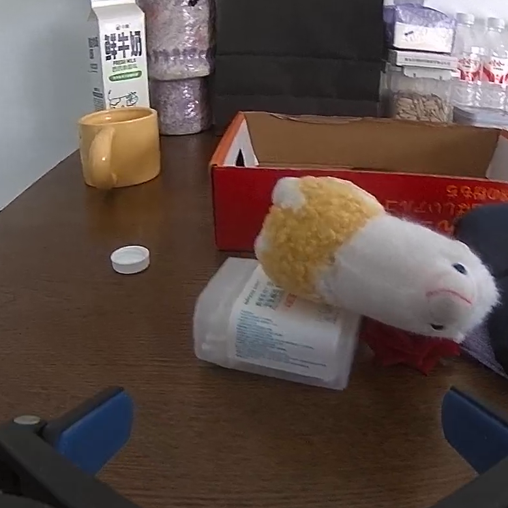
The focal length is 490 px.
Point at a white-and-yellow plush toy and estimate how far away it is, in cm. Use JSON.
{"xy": [376, 259], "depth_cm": 21.0}
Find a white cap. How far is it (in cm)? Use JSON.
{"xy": [130, 259], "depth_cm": 35.8}
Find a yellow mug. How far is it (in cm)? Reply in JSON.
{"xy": [119, 149], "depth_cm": 50.0}
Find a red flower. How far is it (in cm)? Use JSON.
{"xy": [405, 347], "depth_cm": 26.0}
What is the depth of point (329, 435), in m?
0.226
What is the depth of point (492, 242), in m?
0.296
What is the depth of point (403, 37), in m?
0.647
